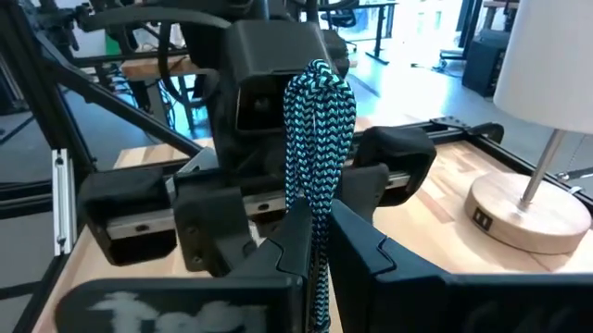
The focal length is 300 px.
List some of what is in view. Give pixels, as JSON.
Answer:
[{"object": "folded teal cable", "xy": [315, 230]}, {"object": "teal braided USB cable", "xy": [319, 110]}]

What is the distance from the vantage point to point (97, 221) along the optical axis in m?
0.132

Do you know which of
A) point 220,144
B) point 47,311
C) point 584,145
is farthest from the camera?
point 584,145

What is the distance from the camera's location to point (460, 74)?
362.7 centimetres

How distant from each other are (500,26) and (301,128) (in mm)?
4067

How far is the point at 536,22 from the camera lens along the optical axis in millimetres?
295

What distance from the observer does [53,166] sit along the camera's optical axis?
0.444m

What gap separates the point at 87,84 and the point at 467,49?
14.038 ft

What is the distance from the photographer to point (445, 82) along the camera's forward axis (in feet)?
11.316

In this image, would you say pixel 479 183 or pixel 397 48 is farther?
pixel 397 48

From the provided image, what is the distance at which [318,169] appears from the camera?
0.094 m

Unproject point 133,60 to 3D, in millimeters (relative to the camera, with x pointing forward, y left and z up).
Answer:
(1441, 767, 506)

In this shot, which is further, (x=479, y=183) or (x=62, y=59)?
(x=479, y=183)

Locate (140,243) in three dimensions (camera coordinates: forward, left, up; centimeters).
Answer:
(16.2, 8.3, -4.2)

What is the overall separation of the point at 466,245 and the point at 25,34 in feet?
2.050

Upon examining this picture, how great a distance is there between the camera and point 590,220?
0.382 meters

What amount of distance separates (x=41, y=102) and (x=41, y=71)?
42mm

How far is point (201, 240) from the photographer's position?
14.0 cm
